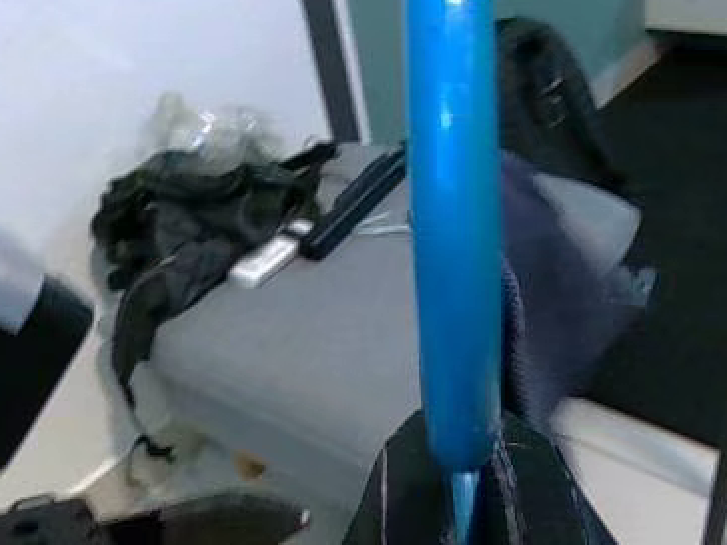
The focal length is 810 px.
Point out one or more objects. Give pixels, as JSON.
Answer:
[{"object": "blue hanger", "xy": [450, 158]}]

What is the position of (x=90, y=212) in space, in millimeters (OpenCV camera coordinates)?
(-356, -78, 1065)

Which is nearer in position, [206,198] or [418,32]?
[418,32]

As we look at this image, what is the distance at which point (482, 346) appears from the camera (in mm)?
70

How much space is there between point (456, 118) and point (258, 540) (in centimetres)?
19.2

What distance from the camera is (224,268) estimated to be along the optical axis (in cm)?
102.1

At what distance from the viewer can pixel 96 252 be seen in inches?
42.73

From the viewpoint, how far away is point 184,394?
964 millimetres

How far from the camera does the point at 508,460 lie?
82mm

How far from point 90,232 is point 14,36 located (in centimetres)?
25.4

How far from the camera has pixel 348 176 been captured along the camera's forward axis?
1.189 metres

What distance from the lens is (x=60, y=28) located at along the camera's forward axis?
3.208 feet

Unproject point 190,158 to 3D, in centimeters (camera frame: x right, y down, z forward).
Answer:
(-21.6, -14.2, 102.3)

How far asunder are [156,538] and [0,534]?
40 mm

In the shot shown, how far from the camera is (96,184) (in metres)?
1.061

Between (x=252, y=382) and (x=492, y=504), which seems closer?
(x=492, y=504)

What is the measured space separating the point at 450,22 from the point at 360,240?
0.985 meters

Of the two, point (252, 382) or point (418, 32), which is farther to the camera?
point (252, 382)
